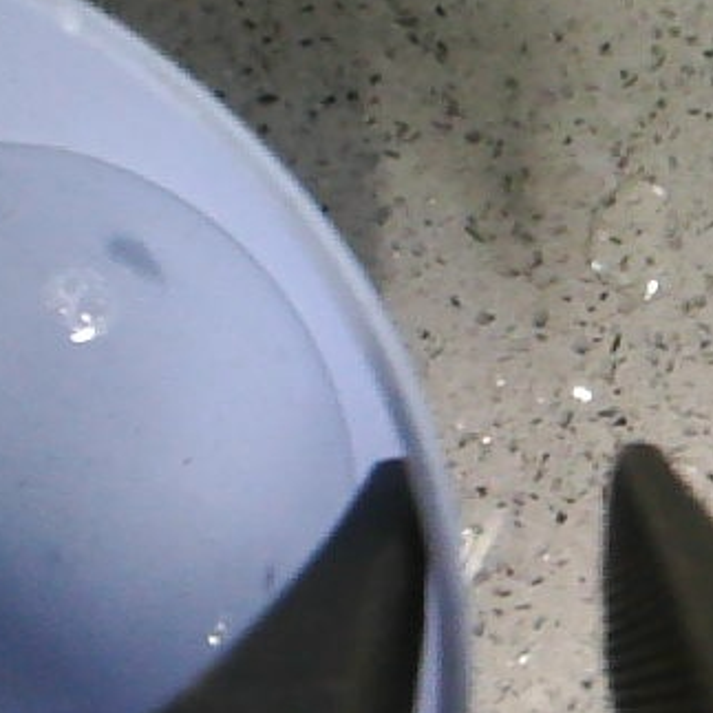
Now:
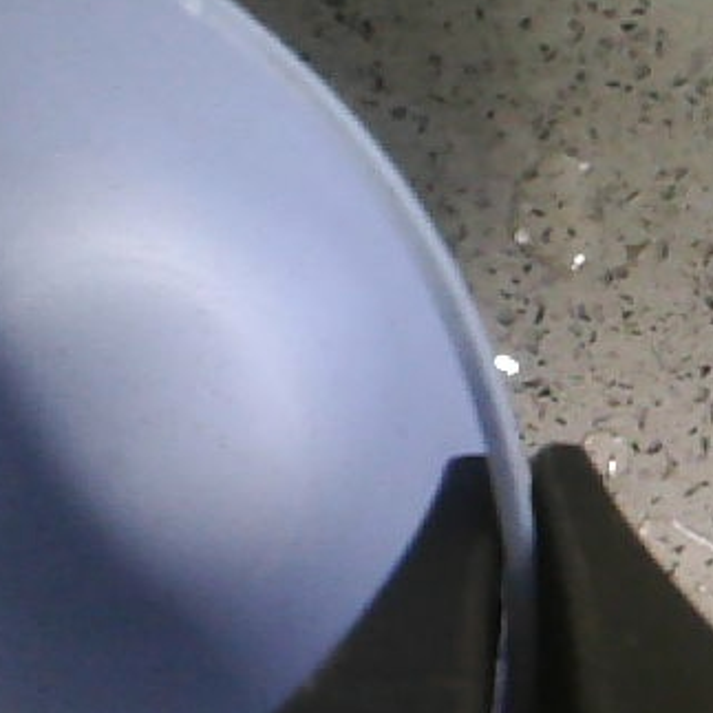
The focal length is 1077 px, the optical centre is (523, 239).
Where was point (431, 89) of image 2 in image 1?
[507, 113]
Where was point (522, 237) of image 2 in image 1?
[598, 264]
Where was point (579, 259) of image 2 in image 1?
[652, 286]
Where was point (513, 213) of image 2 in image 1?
[589, 240]
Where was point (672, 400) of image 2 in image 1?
out of view
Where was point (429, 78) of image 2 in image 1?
[505, 102]
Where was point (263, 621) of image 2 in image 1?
hidden
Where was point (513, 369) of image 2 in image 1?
[586, 398]
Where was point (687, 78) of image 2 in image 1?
out of view
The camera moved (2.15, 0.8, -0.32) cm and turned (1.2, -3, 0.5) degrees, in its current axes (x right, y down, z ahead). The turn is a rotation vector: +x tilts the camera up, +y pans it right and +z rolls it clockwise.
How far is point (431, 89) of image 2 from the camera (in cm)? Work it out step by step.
In image 1: (507, 113)
Lens distortion: small
Corrected for the turn = (507, 113) rotated by (-1.2, 3, -0.5) degrees = (562, 136)
Parallax in x = 562 − 431 = 131 px
Pixels from centre = 562 − 523 = 39 px
Depth = (focal length × move right − pixels from centre × move ahead) / parallax = (1077 × 2.15 − 39 × (-0.32)) / 131 = (2315.55 − (-12.48)) / 131 = 2328.03 / 131 = 17.8 cm
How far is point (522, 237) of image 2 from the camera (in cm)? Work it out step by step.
In image 1: (598, 264)
Lens distortion: small
Corrected for the turn = (598, 264) rotated by (-1.2, 3, -0.5) degrees = (655, 286)
Parallax in x = 655 − 522 = 133 px
Pixels from centre = 655 − 523 = 132 px
Depth = (focal length × move right − pixels from centre × move ahead) / parallax = (1077 × 2.15 − 132 × (-0.32)) / 133 = (2315.55 − (-42.24)) / 133 = 2357.79 / 133 = 17.7 cm
